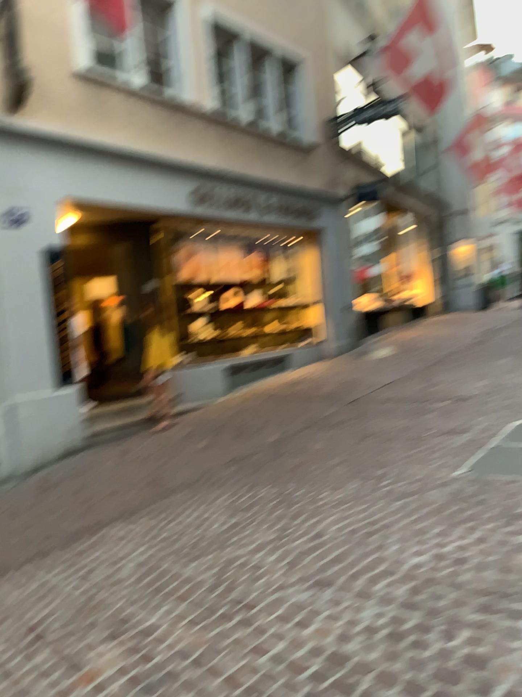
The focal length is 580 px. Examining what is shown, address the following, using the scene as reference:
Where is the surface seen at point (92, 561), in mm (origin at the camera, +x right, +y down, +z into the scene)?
(-1093, 1435, 3785)

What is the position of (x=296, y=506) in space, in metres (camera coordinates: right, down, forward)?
(0.25, 1.13, 3.96)

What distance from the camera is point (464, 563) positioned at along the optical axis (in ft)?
8.87

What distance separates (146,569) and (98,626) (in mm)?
597

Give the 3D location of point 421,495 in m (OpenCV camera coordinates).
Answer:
(1.02, 0.97, 3.64)

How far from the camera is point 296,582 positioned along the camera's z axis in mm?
2875

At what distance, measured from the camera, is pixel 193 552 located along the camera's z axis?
3.57m

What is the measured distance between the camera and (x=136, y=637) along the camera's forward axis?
2703 mm

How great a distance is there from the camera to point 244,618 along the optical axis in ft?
8.71

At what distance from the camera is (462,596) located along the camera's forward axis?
245 cm

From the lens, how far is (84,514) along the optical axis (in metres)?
4.82

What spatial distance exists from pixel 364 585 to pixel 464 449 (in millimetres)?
2022

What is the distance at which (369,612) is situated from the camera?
8.11 ft

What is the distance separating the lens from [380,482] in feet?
13.3
